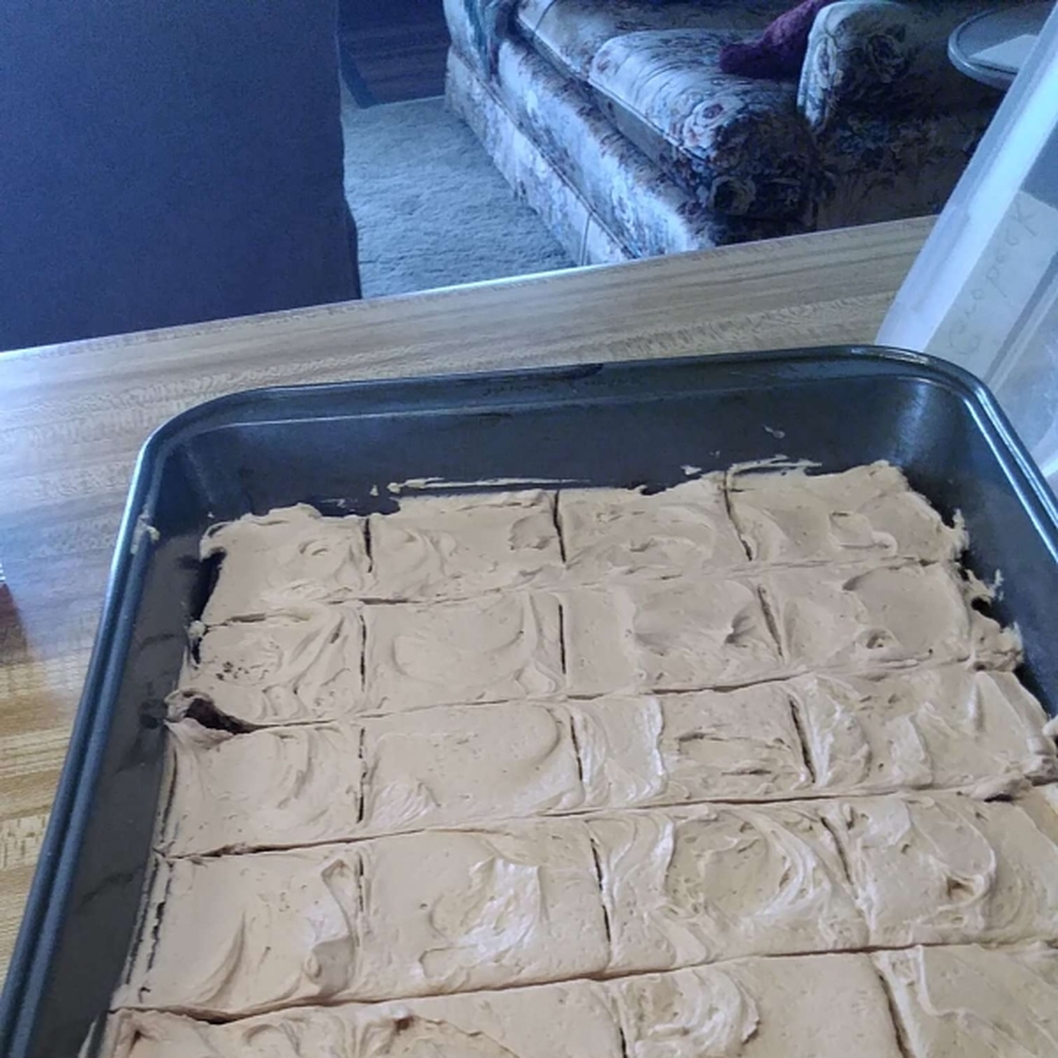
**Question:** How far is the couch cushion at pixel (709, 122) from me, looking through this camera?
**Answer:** 9.8 feet

